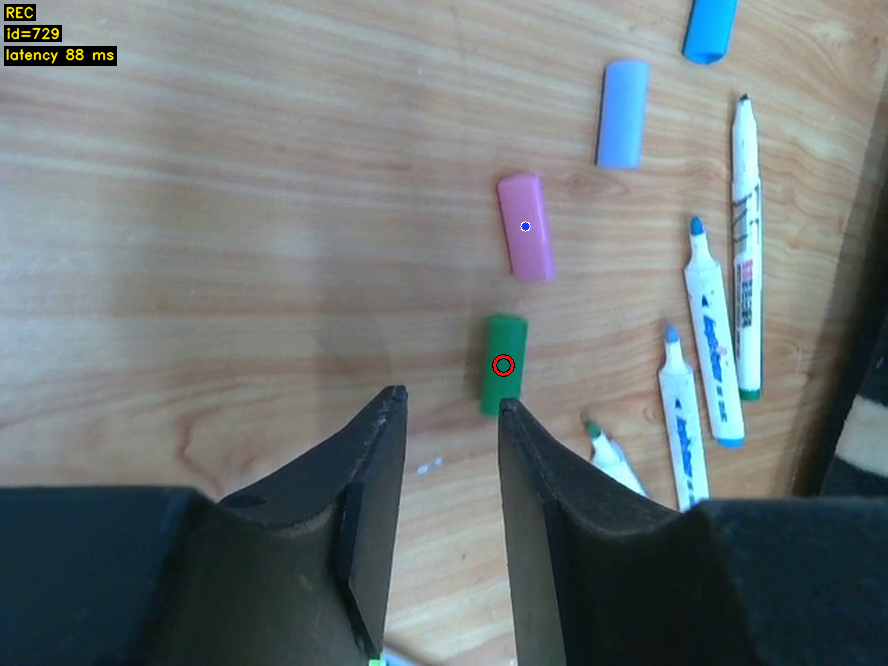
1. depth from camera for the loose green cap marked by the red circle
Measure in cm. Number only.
16.4
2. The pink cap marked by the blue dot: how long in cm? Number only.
3.2
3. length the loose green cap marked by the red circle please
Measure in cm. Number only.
3.1
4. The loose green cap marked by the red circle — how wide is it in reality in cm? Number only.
1.3
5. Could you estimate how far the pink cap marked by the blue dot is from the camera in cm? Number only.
15.6
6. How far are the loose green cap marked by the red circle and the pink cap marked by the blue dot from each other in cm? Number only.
4.2
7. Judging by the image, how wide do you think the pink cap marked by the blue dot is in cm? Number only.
1.2
